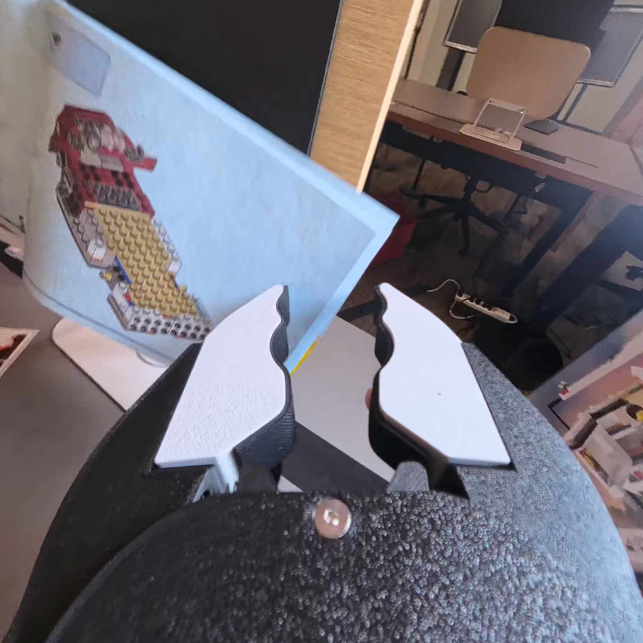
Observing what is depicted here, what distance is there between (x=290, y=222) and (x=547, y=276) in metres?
2.213

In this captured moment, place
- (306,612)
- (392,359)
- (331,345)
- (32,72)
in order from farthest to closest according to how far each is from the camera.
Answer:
1. (331,345)
2. (32,72)
3. (392,359)
4. (306,612)

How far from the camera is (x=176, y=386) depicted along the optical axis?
0.264 feet

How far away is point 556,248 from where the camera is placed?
80.70 inches

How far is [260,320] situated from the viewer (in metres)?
0.104

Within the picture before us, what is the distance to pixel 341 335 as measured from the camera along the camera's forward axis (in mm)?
389

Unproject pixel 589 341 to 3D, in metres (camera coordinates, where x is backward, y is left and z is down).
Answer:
(-1.464, -1.351, 0.097)

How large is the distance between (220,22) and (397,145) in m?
1.387

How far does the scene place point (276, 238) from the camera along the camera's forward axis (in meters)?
0.140

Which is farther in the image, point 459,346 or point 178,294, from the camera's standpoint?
point 178,294

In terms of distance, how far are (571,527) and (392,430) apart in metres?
0.034

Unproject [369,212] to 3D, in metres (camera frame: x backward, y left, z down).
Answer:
(-0.125, -0.021, -0.046)

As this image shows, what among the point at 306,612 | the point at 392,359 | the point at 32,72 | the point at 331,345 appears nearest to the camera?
the point at 306,612

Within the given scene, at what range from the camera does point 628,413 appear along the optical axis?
16.8 cm

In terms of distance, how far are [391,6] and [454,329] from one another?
1.487m

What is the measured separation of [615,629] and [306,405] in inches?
11.44

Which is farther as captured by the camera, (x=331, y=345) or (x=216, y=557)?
(x=331, y=345)

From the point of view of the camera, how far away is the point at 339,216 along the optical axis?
127mm

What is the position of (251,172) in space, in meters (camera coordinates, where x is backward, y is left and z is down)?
(-0.129, 0.030, -0.065)

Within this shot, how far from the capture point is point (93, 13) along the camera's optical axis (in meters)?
0.128

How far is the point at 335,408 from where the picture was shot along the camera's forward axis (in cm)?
32.5

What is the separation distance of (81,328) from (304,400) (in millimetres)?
260

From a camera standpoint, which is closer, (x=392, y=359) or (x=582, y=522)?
(x=582, y=522)
